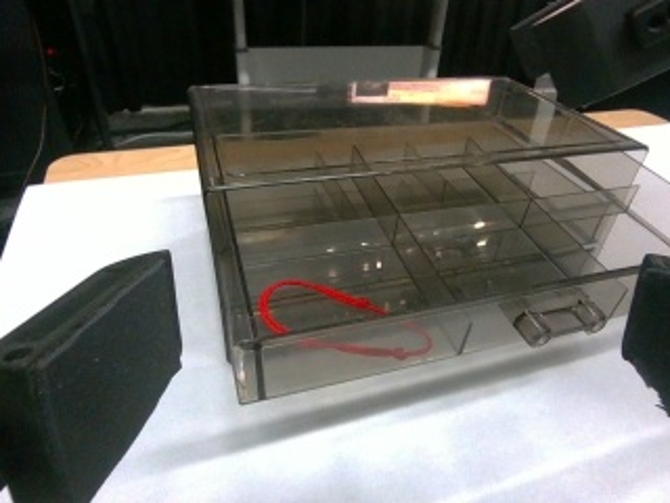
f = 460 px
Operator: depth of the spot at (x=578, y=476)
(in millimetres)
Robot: 198 mm
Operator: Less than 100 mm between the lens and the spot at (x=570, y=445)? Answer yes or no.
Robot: no
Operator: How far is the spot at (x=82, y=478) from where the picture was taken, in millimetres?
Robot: 62 mm
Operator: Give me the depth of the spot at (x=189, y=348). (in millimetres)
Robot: 248 mm
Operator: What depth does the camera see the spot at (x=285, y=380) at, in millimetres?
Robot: 144 mm
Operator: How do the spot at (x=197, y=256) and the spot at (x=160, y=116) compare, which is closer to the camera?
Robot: the spot at (x=197, y=256)
